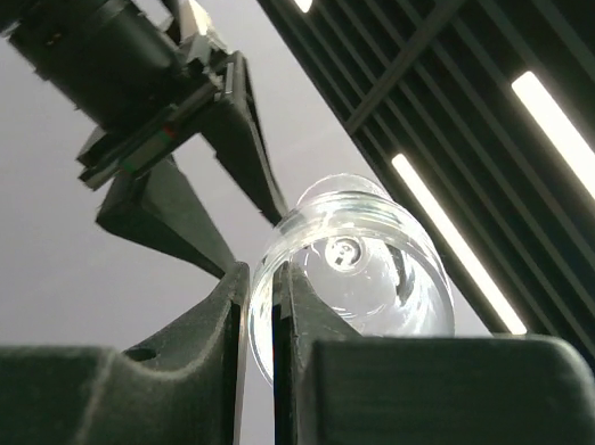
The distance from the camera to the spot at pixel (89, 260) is 63 cm.
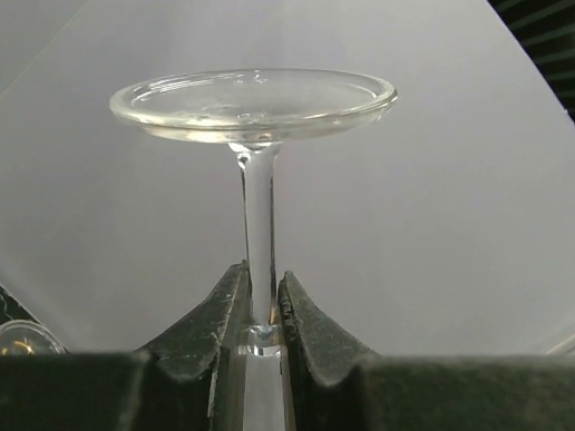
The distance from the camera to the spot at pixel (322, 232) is 78 cm.
